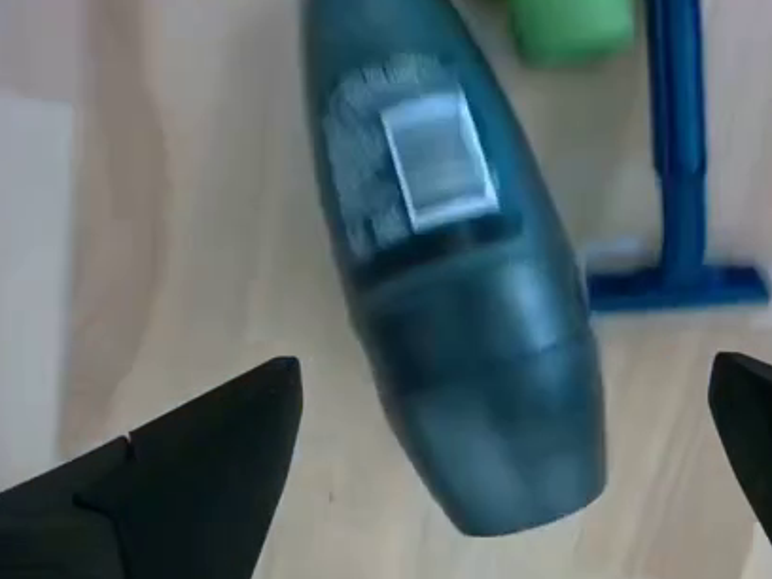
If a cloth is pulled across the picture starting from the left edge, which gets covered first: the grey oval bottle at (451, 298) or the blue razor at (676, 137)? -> the grey oval bottle
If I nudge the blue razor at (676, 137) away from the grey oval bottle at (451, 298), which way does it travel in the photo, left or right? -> right
